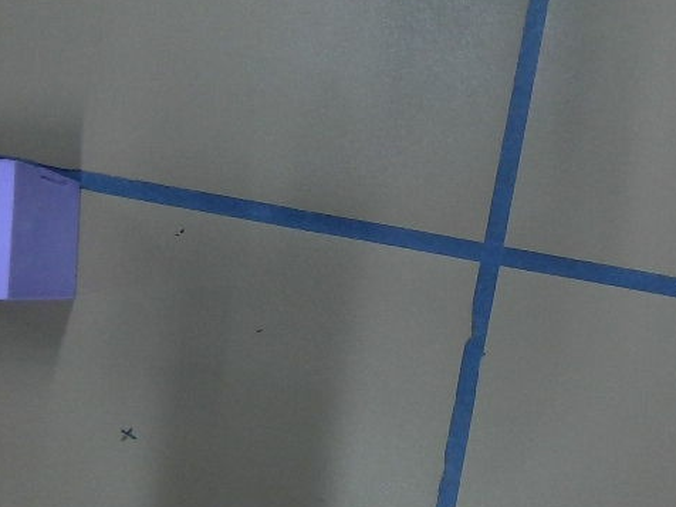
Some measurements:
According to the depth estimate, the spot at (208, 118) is 34.5 cm from the camera.
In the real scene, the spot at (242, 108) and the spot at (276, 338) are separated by 11.9 cm, point to point.
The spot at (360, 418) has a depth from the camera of 33.2 cm.
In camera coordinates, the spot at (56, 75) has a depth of 35.2 cm.
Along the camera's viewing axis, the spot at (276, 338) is 33.7 cm out.
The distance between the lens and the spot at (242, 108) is 34.4 cm.
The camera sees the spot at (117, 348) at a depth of 34.3 cm.
